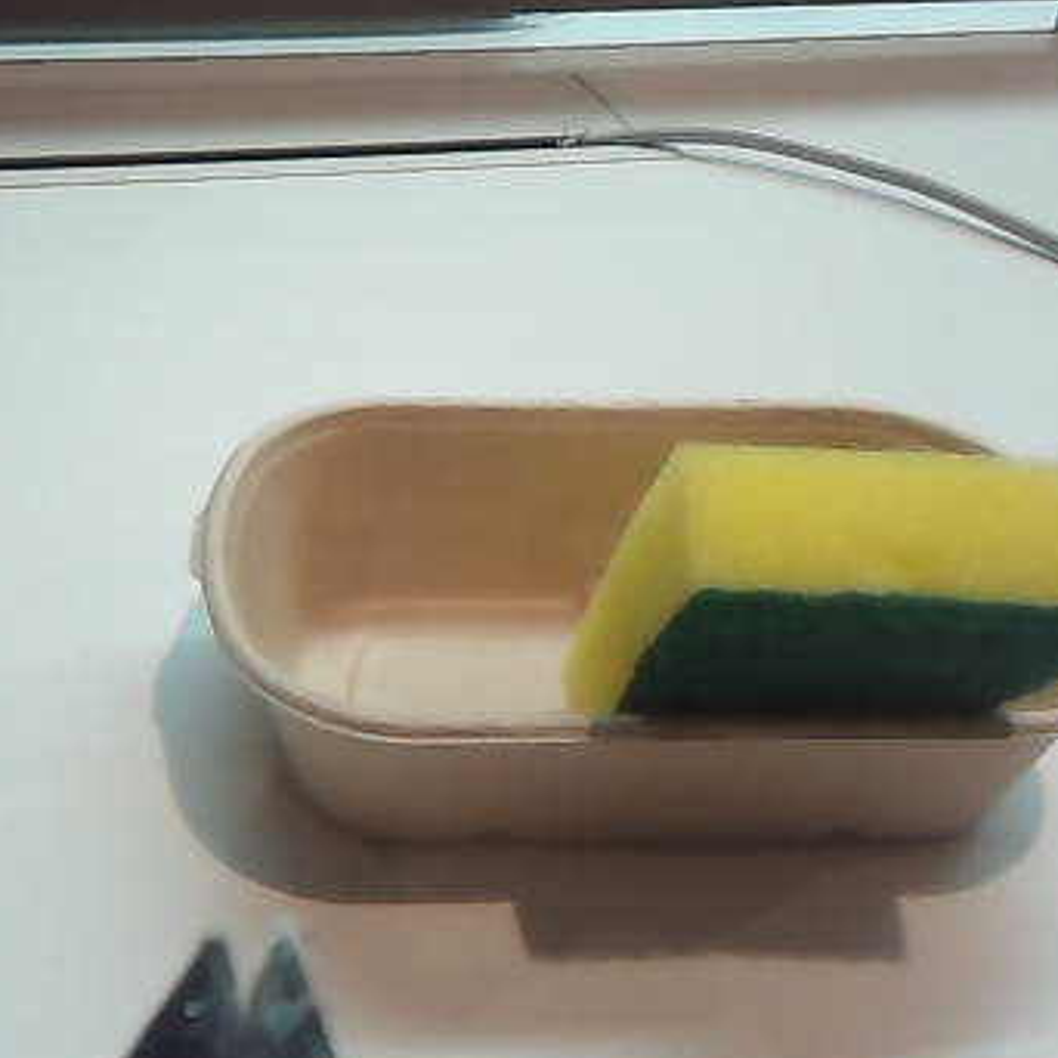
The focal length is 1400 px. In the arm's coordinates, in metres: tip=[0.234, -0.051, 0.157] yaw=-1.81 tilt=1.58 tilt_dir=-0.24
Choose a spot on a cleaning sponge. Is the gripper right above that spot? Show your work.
Cleaning sponge: at (873, 586)
Where the gripper would land: below the picture
Offset right in the picture ~ 0.081 m
Offset up in the picture ~ 0.107 m
Picture right, in the arm's axes = (cos(yaw), sin(yaw)) = (cos(-1.81), sin(-1.81)) = (-0.237, -0.972)
Picture up, in the arm's axes = (-sin(yaw), cos(yaw)) = (0.972, -0.237)
Move = offset right * picture right + offset up * picture up = 0.081 * (-0.237, -0.972) + 0.107 * (0.972, -0.237) = (0.085, -0.104) m
Target = tip + move = (0.234, -0.051) + (0.085, -0.104) = (0.319, -0.155) m
Distance to move = sqrt(0.085**2 + (-0.104)**2) = 0.134 m
Lined up (within 0.02 m)? 0.134 >= 0.02, so no
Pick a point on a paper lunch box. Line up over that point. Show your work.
Paper lunch box: at (394, 762)
Where the gripper would land: below the picture
Offset right in the picture ~ 0.012 m
Offset up in the picture ~ 0.123 m
Picture right, in the arm's axes = (cos(yaw), sin(yaw)) = (cos(-1.81), sin(-1.81)) = (-0.237, -0.972)
Picture up, in the arm's axes = (-sin(yaw), cos(yaw)) = (0.972, -0.237)
Move = offset right * picture right + offset up * picture up = 0.012 * (-0.237, -0.972) + 0.123 * (0.972, -0.237) = (0.117, -0.041) m
Target = tip + move = (0.234, -0.051) + (0.117, -0.041) = (0.351, -0.092) m
Distance to move = sqrt(0.117**2 + (-0.041)**2) = 0.124 m
Lined up already (within 0.02 m)? 0.124 >= 0.02, so no
